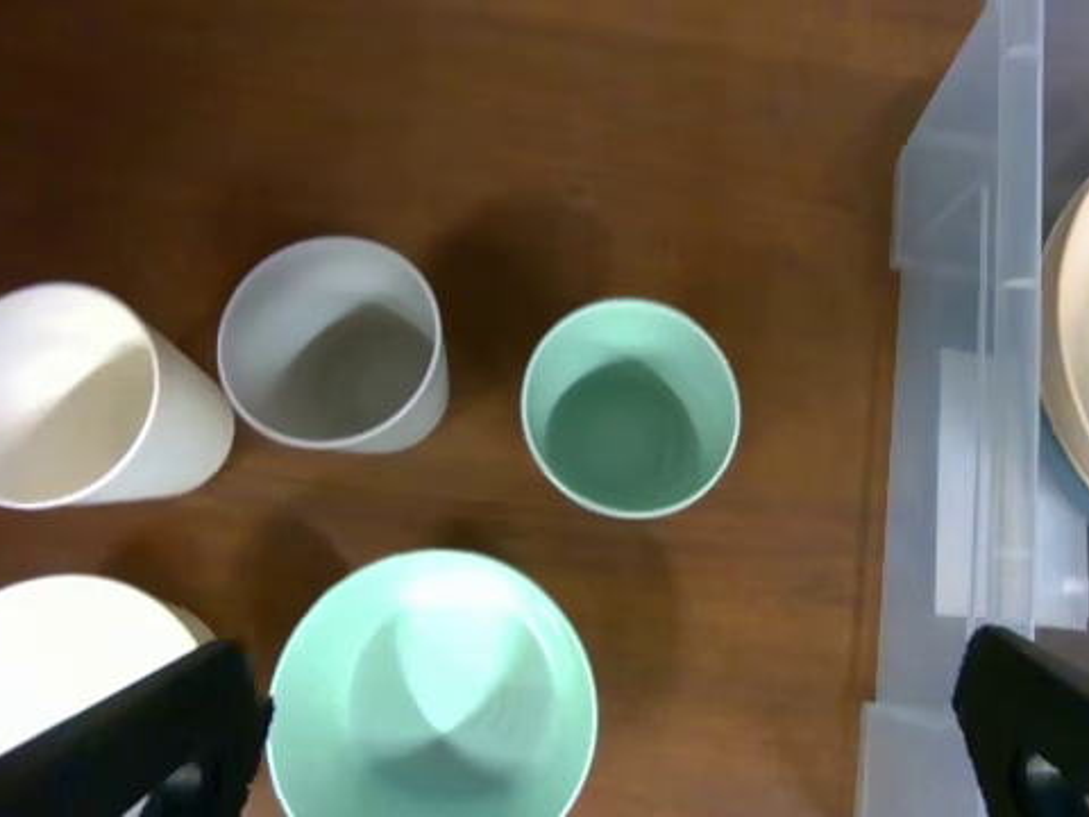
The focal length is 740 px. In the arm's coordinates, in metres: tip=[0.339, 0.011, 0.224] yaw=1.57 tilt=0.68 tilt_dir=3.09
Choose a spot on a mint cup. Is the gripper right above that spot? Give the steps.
Mint cup: pixel (629, 409)
Spot straight below the gripper: (593, 605)
Offset right in the picture ≈ 0.015 m
Offset up in the picture ≈ 0.088 m
Picture right, in the arm's axes = (cos(yaw), sin(yaw)) = (cos(1.57), sin(1.57)) = (0.001, 1.000)
Picture up, in the arm's axes = (-sin(yaw), cos(yaw)) = (-1.000, 0.001)
Move = offset right · picture right + offset up · picture up = 0.015 · (0.001, 1.000) + 0.088 · (-1.000, 0.001) = (-0.088, 0.015) m
Target = tip + move = (0.339, 0.011) + (-0.088, 0.015) = (0.251, 0.026) m
Distance to move = √((-0.088)² + 0.015²) = 0.089 m
Lined up (within 0.02 m)? 0.089 ≥ 0.02, so no
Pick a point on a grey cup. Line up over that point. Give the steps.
Grey cup: pixel (334, 343)
Spot straight below the gripper: (593, 605)
Offset right in the picture ≈ -0.116 m
Offset up in the picture ≈ 0.111 m
Picture right, in the arm's axes = (cos(yaw), sin(yaw)) = (cos(1.57), sin(1.57)) = (0.001, 1.000)
Picture up, in the arm's axes = (-sin(yaw), cos(yaw)) = (-1.000, 0.001)
Move = offset right · picture right + offset up · picture up = -0.116 · (0.001, 1.000) + 0.111 · (-1.000, 0.001) = (-0.111, -0.116) m
Target = tip + move = (0.339, 0.011) + (-0.111, -0.116) = (0.228, -0.105) m
Distance to move = √((-0.111)² + (-0.116)²) = 0.161 m
Lined up already (within 0.02 m)? 0.161 ≥ 0.02, so no
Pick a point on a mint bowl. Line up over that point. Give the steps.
Mint bowl: pixel (432, 686)
Spot straight below the gripper: (593, 605)
Offset right in the picture ≈ -0.069 m
Offset up in the picture ≈ -0.034 m
Picture right, in the arm's axes = (cos(yaw), sin(yaw)) = (cos(1.57), sin(1.57)) = (0.001, 1.000)
Picture up, in the arm's axes = (-sin(yaw), cos(yaw)) = (-1.000, 0.001)
Move = offset right · picture right + offset up · picture up = -0.069 · (0.001, 1.000) + (-0.034) · (-1.000, 0.001) = (0.034, -0.069) m
Target = tip + move = (0.339, 0.011) + (0.034, -0.069) = (0.373, -0.058) m
Distance to move = √(0.034² + (-0.069)²) = 0.077 m
Lined up already (within 0.02 m)? 0.077 ≥ 0.02, so no
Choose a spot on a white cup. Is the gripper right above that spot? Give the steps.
White cup: pixel (64, 398)
Spot straight below the gripper: (593, 605)
Offset right in the picture ≈ -0.210 m
Offset up in the picture ≈ 0.078 m
Picture right, in the arm's axes = (cos(yaw), sin(yaw)) = (cos(1.57), sin(1.57)) = (0.001, 1.000)
Picture up, in the arm's axes = (-sin(yaw), cos(yaw)) = (-1.000, 0.001)
Move = offset right · picture right + offset up · picture up = -0.210 · (0.001, 1.000) + 0.078 · (-1.000, 0.001) = (-0.078, -0.210) m
Target = tip + move = (0.339, 0.011) + (-0.078, -0.210) = (0.261, -0.199) m
Distance to move = √((-0.078)² + (-0.210)²) = 0.224 m
Lined up (within 0.02 m)? 0.224 ≥ 0.02, so no
